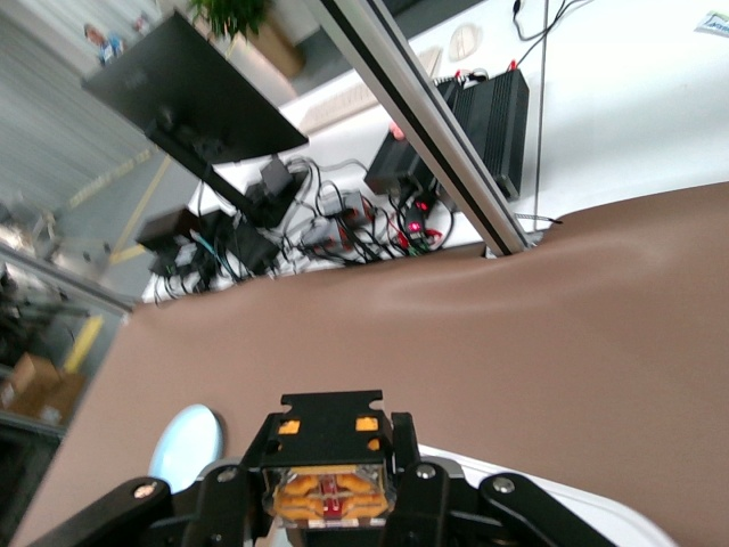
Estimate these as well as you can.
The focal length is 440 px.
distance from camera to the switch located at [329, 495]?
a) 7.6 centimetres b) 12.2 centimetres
b) 12.2 centimetres

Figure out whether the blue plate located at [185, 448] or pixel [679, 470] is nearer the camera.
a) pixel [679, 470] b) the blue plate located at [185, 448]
a) pixel [679, 470]

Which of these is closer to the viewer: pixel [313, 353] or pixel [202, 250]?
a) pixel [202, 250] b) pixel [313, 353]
b) pixel [313, 353]

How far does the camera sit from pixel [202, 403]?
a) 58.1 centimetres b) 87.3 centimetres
b) 87.3 centimetres

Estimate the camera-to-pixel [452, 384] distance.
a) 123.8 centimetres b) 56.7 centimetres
b) 56.7 centimetres

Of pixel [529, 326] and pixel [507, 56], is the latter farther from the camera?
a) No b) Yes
b) Yes

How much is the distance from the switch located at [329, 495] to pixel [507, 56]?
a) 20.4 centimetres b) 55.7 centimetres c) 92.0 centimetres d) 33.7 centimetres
c) 92.0 centimetres

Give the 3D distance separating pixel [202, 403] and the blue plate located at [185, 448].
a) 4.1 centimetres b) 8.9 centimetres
b) 8.9 centimetres

